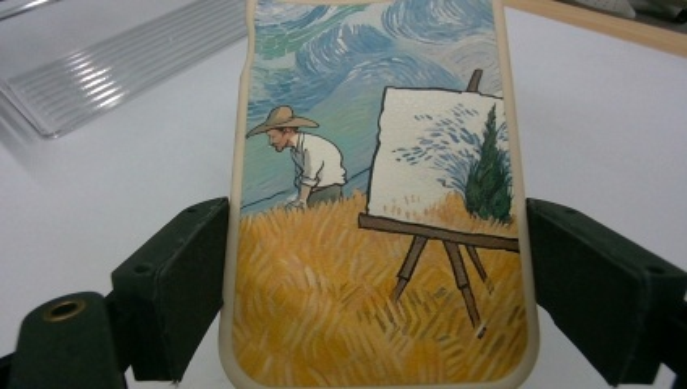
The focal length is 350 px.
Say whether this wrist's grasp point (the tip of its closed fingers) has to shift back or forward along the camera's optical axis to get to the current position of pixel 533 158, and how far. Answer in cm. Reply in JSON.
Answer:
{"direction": "forward", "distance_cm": 10.1}

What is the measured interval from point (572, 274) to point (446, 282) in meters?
0.03

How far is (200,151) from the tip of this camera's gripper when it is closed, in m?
0.15

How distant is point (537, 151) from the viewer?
21.6 cm

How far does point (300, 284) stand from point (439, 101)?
0.06m

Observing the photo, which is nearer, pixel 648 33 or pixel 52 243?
pixel 52 243

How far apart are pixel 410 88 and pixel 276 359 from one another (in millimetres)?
71

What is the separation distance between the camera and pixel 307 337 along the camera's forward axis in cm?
8.0

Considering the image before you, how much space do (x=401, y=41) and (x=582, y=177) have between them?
6.70 inches

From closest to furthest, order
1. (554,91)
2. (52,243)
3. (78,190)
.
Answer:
(52,243)
(78,190)
(554,91)

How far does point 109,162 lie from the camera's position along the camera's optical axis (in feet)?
0.71

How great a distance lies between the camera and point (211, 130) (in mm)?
235

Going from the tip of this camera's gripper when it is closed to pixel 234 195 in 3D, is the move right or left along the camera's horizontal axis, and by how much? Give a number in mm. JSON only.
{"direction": "left", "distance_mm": 36}

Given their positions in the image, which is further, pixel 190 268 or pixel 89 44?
pixel 89 44

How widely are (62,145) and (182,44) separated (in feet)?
0.42

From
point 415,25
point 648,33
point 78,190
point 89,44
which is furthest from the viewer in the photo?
point 648,33

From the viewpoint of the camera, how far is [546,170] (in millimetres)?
206

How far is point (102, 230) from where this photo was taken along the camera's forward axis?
0.18 metres

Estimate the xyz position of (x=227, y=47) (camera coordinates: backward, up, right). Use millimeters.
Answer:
(-301, 127, -98)

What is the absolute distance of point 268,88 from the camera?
9.2 cm

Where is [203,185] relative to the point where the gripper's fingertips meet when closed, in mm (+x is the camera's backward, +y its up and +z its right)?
(-92, 14, -90)

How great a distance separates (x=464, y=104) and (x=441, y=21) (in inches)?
0.94

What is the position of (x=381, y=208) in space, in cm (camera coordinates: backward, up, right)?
(-8.1, -0.3, 0.9)

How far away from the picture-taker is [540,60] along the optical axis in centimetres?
27.9

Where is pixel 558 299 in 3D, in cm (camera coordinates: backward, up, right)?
(-7.7, -2.3, 4.8)

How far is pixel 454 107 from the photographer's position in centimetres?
8.6

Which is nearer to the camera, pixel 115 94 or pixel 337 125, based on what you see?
pixel 337 125
